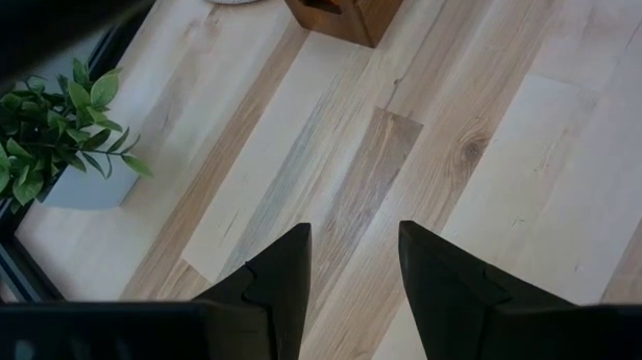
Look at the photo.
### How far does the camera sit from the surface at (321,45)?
Its depth is about 290 mm.

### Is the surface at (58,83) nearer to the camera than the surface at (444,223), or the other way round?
Looks like the surface at (444,223).

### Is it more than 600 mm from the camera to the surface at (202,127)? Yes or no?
no

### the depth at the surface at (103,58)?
I'd estimate 384 mm.

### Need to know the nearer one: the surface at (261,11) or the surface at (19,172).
The surface at (19,172), I think.

